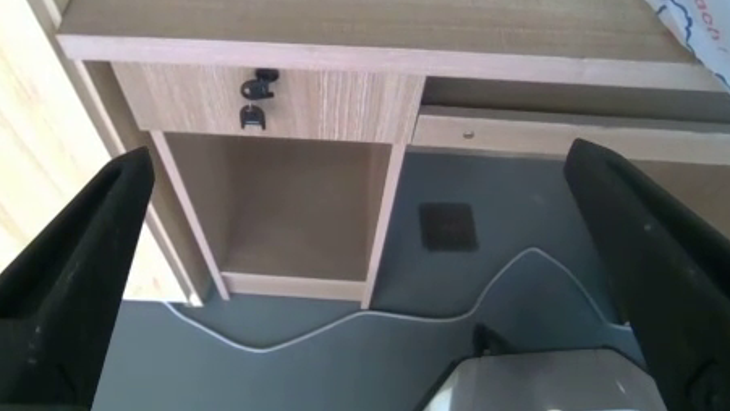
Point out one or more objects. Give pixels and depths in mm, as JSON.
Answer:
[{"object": "keyed drawer", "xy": [259, 86], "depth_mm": 454}]

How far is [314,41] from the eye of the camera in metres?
0.419

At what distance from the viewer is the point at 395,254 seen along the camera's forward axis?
1.100 m

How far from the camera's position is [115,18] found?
41.3 centimetres

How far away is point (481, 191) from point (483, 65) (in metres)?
0.778

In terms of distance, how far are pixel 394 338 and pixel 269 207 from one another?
0.338 metres

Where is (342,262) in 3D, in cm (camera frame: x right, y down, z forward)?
(-4.4, 10.2, 95.0)

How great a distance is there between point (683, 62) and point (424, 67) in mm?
205

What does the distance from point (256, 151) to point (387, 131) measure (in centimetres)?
56.8

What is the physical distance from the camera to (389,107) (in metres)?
0.509

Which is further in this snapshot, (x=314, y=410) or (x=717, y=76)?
(x=314, y=410)

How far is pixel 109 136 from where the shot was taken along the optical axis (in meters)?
0.520

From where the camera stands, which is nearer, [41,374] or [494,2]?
[41,374]

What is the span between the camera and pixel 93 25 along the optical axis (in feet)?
1.336

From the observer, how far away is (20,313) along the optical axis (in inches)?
3.18

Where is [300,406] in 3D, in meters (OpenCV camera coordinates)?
(-0.116, 0.351, 0.929)

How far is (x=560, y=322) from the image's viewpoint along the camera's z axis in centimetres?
106.0
